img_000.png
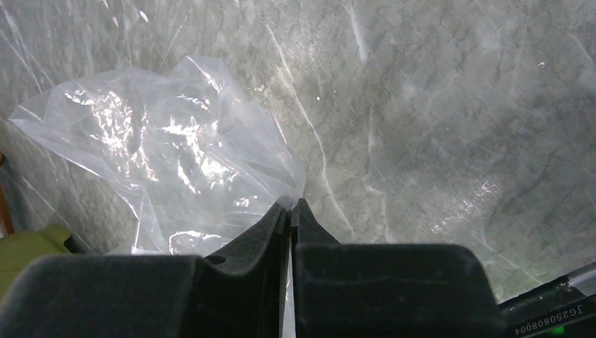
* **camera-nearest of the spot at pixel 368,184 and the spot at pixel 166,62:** the spot at pixel 368,184
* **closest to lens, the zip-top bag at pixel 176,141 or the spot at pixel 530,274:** the spot at pixel 530,274
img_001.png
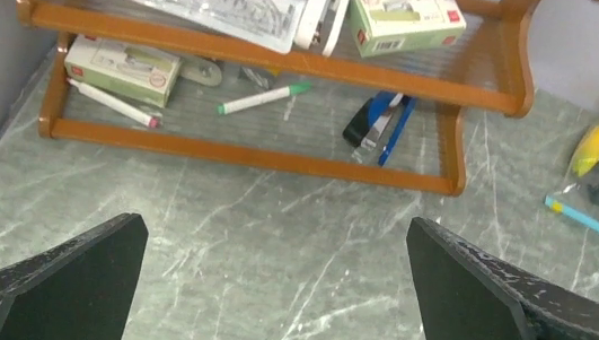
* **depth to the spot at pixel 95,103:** 22.2 inches
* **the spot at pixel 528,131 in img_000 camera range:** 5.0 inches
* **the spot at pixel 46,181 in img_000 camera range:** 15.1 inches
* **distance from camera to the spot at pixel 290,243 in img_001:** 21.9 inches
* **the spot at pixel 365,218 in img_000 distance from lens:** 7.2 inches
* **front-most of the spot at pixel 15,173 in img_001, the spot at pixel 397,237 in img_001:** the spot at pixel 15,173 in img_001
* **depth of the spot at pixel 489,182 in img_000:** 5.6 inches
